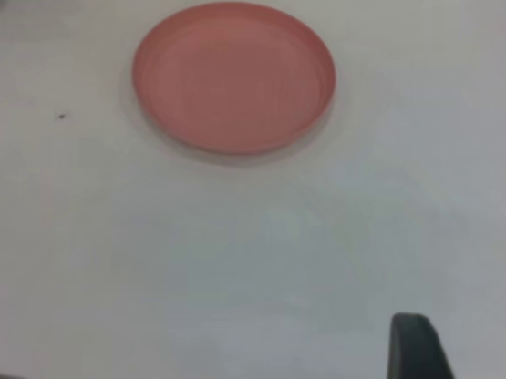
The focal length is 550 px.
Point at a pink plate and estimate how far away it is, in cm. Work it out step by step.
Location: (234, 76)
Edge pixels: (133, 78), (335, 78)
Size in the image = 335 - 133 = 202 px
True size ≈ 20.5 cm
Depth = focal length * true size / size in the image = 550 * 20.5 / 202 = 55.8 cm
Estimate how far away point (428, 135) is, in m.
0.562
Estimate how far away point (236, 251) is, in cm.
47.7
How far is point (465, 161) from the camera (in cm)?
54.6
